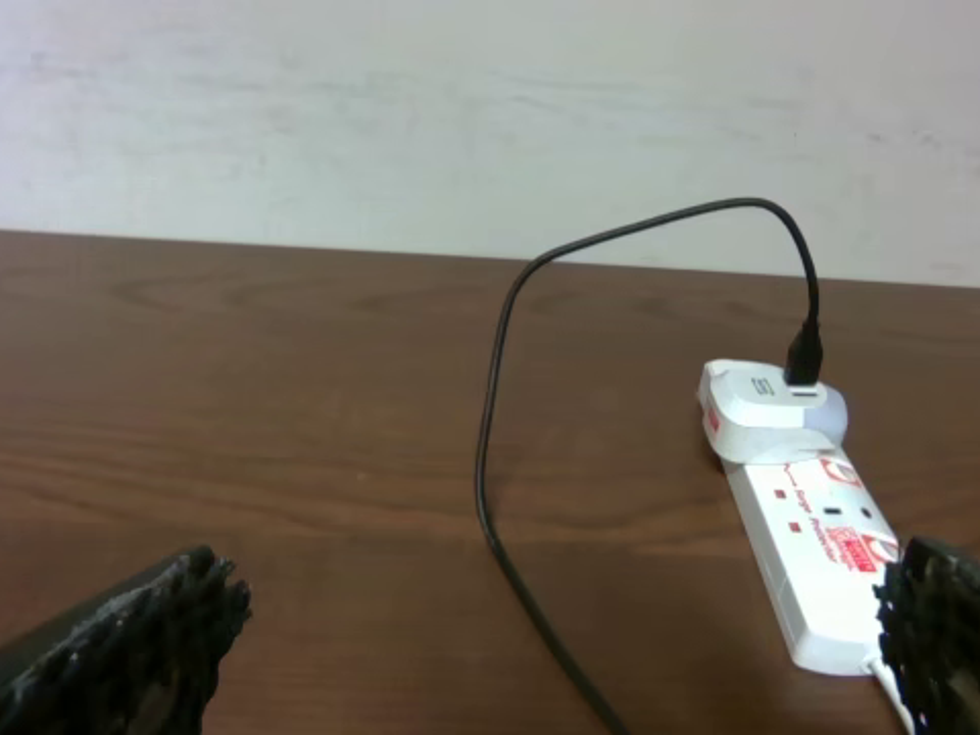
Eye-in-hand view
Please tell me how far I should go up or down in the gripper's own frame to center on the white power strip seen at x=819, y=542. Down 4.9 inches.
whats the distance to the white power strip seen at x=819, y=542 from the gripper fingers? ~9.5 inches.
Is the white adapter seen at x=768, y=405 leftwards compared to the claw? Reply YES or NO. NO.
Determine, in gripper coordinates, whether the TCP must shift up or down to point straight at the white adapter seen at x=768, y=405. Down.
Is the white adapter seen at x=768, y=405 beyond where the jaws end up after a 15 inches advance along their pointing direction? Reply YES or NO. NO.
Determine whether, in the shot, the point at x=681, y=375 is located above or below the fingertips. Above.
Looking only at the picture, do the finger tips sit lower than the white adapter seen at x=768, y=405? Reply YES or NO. YES.
